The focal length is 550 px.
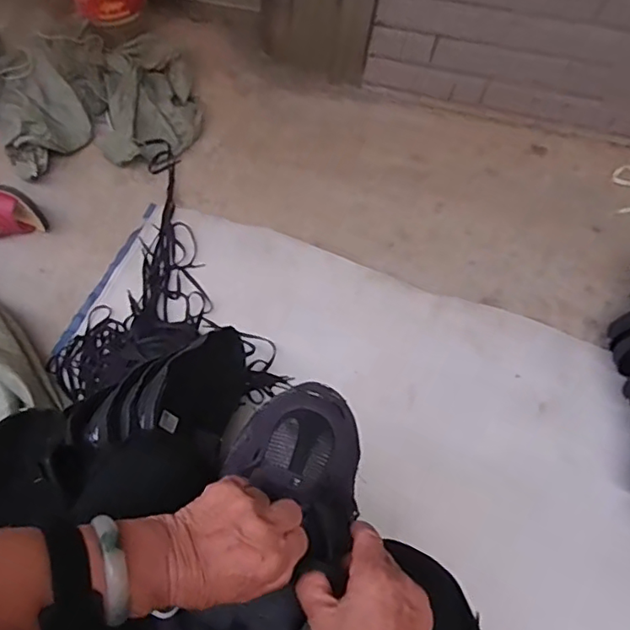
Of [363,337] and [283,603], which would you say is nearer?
[283,603]

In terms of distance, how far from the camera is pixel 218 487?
37.2 centimetres

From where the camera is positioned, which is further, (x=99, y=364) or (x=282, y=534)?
(x=99, y=364)

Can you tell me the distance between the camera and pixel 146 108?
1.140 m

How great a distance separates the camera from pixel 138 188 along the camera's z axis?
42.38 inches

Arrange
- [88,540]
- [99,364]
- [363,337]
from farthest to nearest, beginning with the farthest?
1. [363,337]
2. [99,364]
3. [88,540]

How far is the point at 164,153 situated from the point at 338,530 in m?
0.907

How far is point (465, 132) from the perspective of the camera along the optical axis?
1253 mm

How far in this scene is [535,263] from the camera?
110.1 cm

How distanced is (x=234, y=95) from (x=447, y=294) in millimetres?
611

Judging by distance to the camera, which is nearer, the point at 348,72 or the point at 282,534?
the point at 282,534

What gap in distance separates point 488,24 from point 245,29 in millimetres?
532

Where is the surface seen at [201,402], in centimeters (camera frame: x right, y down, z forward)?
(-17.3, 13.3, 80.3)

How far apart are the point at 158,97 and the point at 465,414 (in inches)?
34.14

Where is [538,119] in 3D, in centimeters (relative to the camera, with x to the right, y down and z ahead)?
(43.9, -39.3, 126.7)

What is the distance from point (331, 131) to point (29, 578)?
1.061 m

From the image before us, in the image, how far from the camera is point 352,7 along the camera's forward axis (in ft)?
3.798

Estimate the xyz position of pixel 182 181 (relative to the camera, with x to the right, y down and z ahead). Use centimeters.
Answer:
(-27.3, -26.3, 110.2)

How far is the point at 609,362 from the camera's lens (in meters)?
1.004

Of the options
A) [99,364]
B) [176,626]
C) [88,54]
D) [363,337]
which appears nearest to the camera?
[176,626]

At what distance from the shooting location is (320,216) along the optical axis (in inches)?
43.02

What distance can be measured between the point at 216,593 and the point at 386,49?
114.5 centimetres

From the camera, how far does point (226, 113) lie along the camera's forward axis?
3.852ft
